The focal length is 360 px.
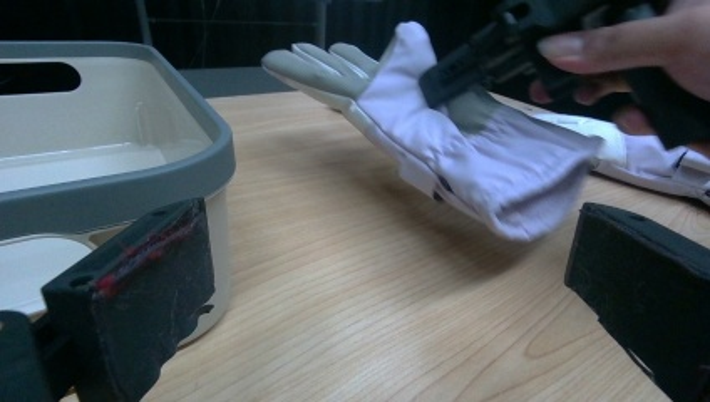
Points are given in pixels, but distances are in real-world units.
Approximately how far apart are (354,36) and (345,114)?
1.421m

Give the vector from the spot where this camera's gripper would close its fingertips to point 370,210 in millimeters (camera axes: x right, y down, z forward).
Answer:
(2, -1, 161)

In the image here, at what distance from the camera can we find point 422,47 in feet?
0.831

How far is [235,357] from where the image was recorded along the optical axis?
15.9 centimetres

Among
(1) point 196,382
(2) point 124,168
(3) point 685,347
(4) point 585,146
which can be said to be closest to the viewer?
(3) point 685,347

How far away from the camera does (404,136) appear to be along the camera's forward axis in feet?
0.741

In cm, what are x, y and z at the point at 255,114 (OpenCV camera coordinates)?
(-12.4, -10.7, 45.0)

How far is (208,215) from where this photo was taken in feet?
0.443

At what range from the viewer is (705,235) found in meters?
0.278

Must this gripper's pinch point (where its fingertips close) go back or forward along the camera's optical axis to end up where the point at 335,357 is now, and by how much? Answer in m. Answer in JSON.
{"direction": "forward", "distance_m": 0.050}

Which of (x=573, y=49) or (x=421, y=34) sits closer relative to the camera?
(x=573, y=49)

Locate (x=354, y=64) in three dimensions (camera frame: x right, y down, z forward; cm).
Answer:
(-0.1, -10.8, 28.7)

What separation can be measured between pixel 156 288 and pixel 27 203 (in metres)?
0.059

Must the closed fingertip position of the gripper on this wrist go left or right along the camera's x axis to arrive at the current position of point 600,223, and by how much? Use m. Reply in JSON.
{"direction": "right", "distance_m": 0.041}

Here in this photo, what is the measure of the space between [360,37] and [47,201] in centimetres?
161.4

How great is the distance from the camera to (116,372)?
2.29 inches

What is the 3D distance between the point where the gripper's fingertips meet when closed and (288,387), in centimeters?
8.6

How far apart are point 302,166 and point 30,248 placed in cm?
23.2

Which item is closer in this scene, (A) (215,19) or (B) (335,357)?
(B) (335,357)

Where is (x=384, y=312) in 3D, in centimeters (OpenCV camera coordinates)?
(1.5, 5.7, 18.8)

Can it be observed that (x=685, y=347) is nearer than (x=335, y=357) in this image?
Yes

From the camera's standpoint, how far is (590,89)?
207 millimetres

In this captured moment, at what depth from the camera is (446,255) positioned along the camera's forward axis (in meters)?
0.234

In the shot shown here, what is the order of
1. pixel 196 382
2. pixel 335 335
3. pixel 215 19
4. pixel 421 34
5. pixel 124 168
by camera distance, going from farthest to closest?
1. pixel 215 19
2. pixel 124 168
3. pixel 421 34
4. pixel 335 335
5. pixel 196 382

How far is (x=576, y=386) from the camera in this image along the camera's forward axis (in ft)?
0.521

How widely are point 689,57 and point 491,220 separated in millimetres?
105

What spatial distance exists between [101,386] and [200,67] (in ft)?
4.813
